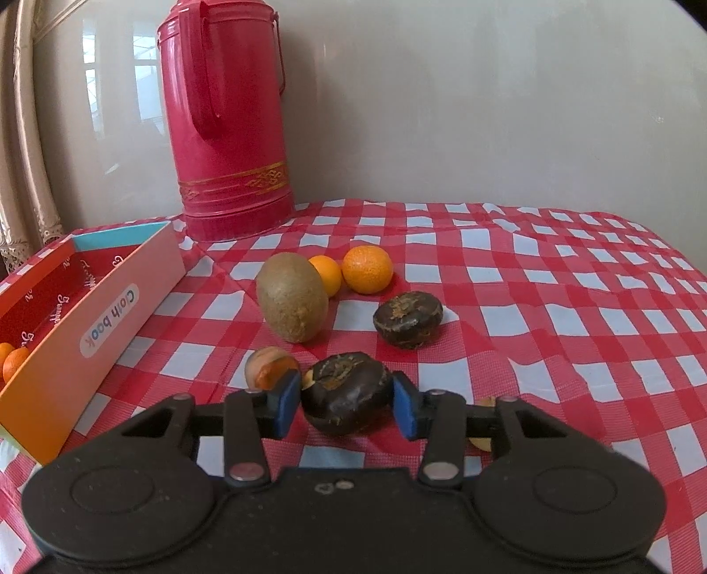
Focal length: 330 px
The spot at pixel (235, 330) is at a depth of 22.9 cm.
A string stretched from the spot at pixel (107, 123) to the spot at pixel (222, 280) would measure 49.9 cm.
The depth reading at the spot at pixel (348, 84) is 38.6 cm.
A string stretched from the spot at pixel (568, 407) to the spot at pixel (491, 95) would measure 41.6 cm.
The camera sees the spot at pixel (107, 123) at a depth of 44.0 cm.
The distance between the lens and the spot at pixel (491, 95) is 36.0 cm.
